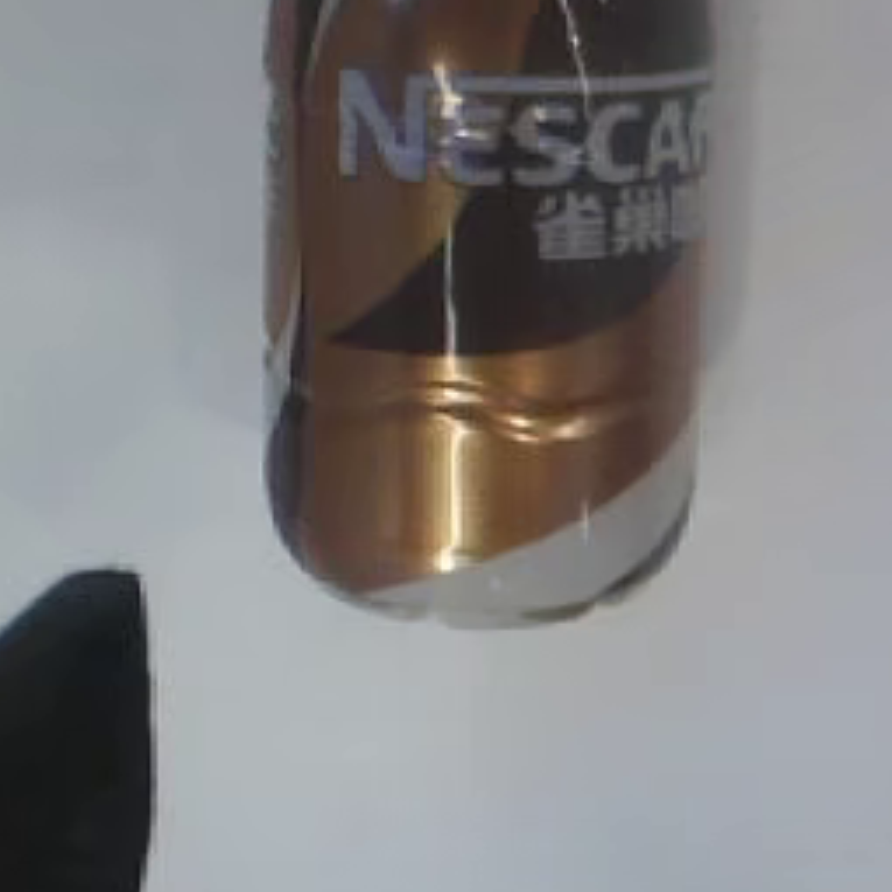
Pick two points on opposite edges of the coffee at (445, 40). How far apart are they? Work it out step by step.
True span ≈ 5.4 cm
Edge pixels: (267, 40), (711, 40)
Apparent span = 711 − 267 = 444 px
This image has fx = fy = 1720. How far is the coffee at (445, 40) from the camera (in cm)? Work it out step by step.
Depth = focal length × true span ÷ apparent span = 1720 × 5.4 ÷ 444 = 20.9 cm
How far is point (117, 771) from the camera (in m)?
0.110
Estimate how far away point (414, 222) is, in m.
0.198
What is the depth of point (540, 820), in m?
0.283
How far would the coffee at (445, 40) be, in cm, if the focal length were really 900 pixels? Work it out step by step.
Depth = focal length × true span ÷ apparent span = 900 × 5.4 ÷ 444 = 10.9 cm
